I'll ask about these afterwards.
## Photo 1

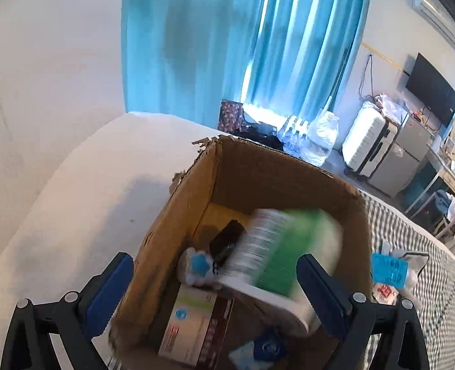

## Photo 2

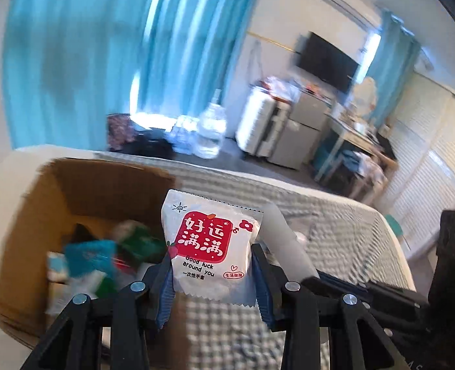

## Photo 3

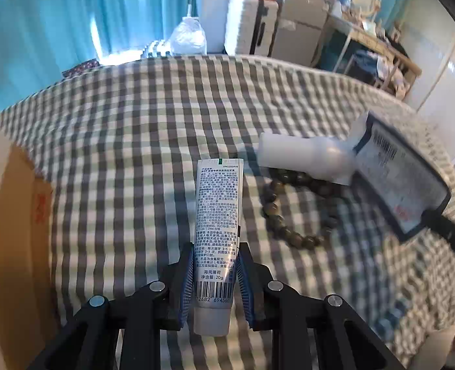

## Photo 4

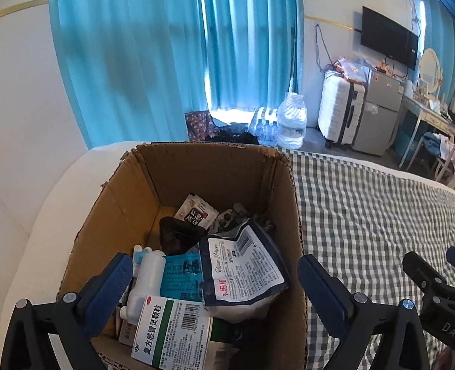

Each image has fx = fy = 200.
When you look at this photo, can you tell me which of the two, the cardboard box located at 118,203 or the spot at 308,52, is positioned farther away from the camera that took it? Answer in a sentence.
Of the cardboard box located at 118,203 and the spot at 308,52, the one sitting further away is the spot at 308,52.

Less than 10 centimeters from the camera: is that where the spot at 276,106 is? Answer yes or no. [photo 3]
No.

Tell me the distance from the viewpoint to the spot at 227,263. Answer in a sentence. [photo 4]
The spot at 227,263 appears at a camera distance of 20 centimeters.

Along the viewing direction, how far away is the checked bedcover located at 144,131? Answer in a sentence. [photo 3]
The distance from the camera to the checked bedcover located at 144,131 is 19 centimeters.

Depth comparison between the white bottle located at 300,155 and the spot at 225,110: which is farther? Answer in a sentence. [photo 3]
From the camera's viewpoint, the farther of the white bottle located at 300,155 and the spot at 225,110 is the spot at 225,110.

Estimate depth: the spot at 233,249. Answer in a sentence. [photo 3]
The spot at 233,249 lies at roughly 10 centimeters from the camera.

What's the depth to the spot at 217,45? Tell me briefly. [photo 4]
The depth of the spot at 217,45 is 168 centimeters.

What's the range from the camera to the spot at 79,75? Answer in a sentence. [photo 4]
From the lens, the spot at 79,75 is about 51 centimeters away.

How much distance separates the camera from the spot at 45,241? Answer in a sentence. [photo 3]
The camera sees the spot at 45,241 at a depth of 12 centimeters.

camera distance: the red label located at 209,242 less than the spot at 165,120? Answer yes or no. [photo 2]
Yes.

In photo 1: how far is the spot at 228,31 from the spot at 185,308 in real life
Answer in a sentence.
The 3D distance between the spot at 185,308 and the spot at 228,31 comes to 132 centimeters.

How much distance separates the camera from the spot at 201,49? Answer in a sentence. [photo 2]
The distance between the camera and the spot at 201,49 comes out to 167 centimeters.

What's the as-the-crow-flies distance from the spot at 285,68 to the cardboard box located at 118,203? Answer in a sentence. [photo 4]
As the crow flies, the spot at 285,68 to the cardboard box located at 118,203 is 204 centimeters.

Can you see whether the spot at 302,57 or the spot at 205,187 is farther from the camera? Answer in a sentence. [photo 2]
Of the spot at 302,57 and the spot at 205,187, the more remote from the camera is the spot at 302,57.

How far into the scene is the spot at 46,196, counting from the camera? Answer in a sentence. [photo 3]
The range from the camera to the spot at 46,196 is 13 centimeters.

